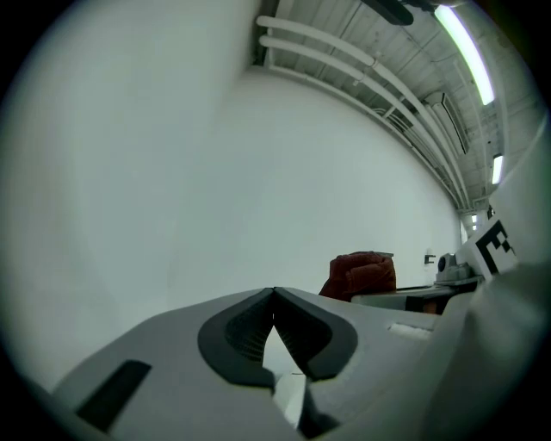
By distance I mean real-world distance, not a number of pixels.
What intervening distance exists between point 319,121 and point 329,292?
1094 mm

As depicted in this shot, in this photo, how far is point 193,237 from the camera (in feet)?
1.70

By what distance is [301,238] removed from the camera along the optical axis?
0.63 metres

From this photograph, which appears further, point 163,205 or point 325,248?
point 325,248

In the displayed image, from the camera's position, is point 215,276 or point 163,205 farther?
point 215,276

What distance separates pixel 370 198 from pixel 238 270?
93.1 centimetres

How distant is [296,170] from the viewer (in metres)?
0.68

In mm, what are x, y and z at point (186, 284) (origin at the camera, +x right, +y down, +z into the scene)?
(-398, 282, 477)

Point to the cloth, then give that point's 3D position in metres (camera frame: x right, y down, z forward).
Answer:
(362,275), at (0.080, 0.050, 0.103)

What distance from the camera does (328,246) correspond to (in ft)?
2.14

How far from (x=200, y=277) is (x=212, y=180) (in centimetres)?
45.4

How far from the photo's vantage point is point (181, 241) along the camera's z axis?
503 millimetres

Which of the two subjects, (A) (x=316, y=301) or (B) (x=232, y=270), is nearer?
(A) (x=316, y=301)

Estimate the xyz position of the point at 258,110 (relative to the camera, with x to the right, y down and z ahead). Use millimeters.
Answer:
(-113, -732, 701)

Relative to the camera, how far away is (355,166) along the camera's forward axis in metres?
0.79

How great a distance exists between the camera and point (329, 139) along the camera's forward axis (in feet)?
2.55

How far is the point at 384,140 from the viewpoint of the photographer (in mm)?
966

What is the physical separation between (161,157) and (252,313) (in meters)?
0.60
